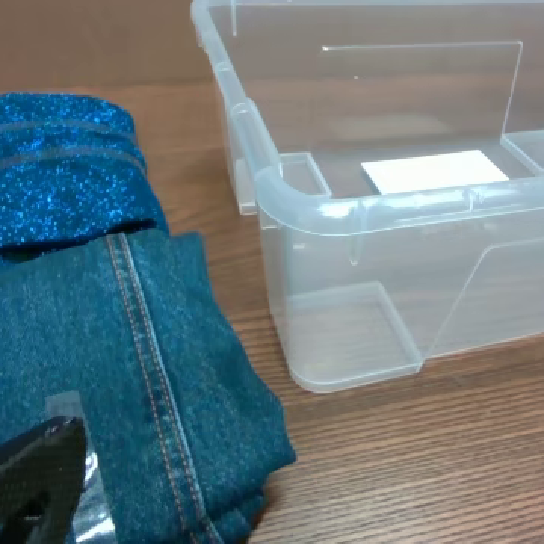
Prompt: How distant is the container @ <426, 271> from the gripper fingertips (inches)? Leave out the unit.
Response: 5

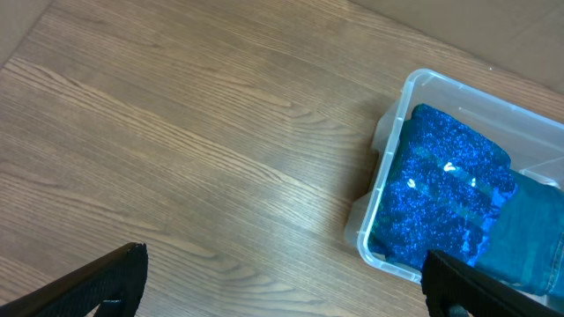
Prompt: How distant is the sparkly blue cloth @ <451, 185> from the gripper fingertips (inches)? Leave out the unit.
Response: 14

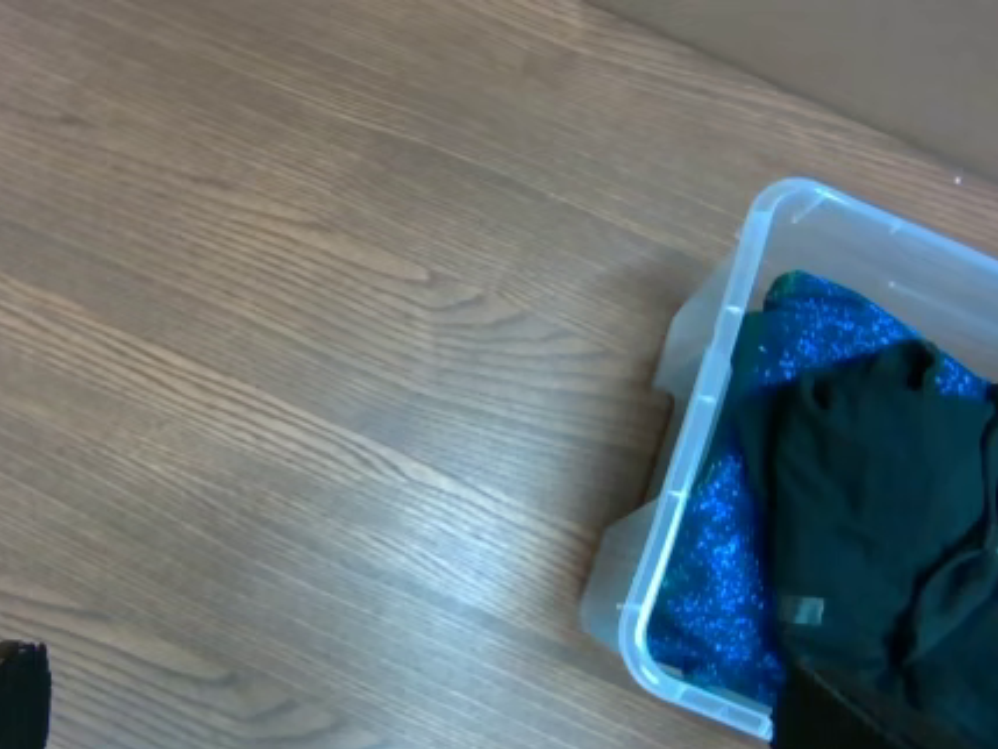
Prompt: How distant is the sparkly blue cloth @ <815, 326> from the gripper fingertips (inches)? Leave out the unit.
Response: 15

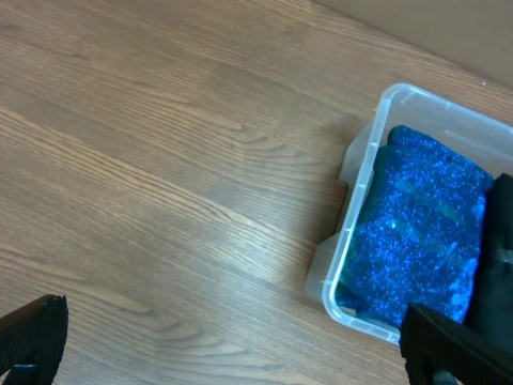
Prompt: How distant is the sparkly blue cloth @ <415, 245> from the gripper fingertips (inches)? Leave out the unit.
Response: 13

